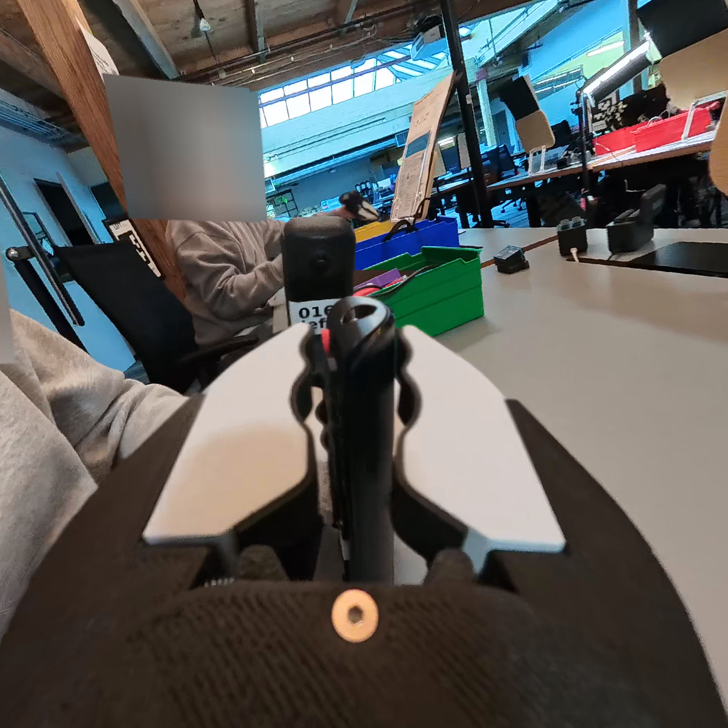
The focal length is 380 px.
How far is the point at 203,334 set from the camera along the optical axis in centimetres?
120.0

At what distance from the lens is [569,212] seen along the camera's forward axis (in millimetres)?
3229

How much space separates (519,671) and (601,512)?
35 millimetres

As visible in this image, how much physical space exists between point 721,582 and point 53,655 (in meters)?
0.27

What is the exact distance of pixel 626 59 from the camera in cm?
171.9

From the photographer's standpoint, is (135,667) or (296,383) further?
(296,383)

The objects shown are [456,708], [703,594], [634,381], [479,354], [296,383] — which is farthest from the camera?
[479,354]

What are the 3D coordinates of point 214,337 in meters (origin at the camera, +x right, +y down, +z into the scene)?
(-0.471, -0.089, 1.199)

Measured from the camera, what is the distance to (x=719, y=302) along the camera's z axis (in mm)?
424

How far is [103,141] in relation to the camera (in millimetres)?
1547

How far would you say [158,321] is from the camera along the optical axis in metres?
1.20

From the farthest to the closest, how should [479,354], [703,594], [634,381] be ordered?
[479,354]
[634,381]
[703,594]

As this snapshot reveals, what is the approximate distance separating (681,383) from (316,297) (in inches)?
12.40

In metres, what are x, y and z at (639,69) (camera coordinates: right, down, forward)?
(1.256, -1.352, 1.720)

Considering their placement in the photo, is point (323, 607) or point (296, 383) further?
point (296, 383)

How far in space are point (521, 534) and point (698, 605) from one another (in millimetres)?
202

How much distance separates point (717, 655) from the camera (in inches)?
6.84

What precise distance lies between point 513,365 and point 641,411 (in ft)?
0.46

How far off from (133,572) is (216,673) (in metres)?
0.02

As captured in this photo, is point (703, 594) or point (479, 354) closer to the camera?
point (703, 594)

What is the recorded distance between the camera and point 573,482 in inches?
2.99

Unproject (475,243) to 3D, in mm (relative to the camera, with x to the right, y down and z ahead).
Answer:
(329, -363, 1125)

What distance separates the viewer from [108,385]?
0.38 m
